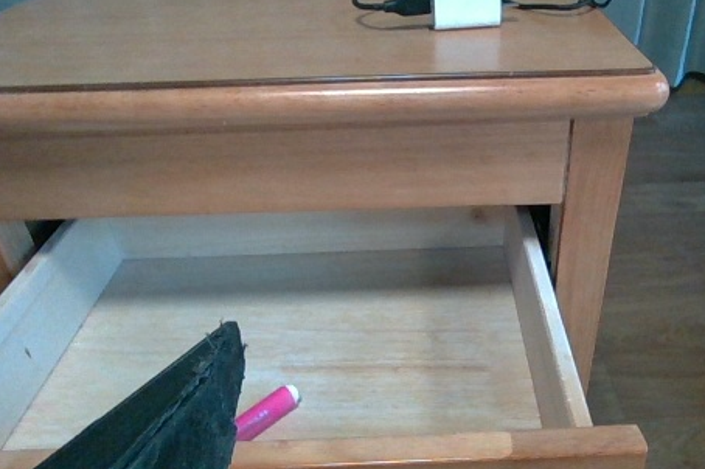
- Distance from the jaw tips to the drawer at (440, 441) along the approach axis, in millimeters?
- 94 millimeters
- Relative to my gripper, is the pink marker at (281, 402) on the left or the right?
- left
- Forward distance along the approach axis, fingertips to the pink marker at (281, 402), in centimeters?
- 20.5 centimeters
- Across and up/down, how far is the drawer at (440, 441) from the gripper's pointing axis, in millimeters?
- 6 millimeters left; 143 millimeters down
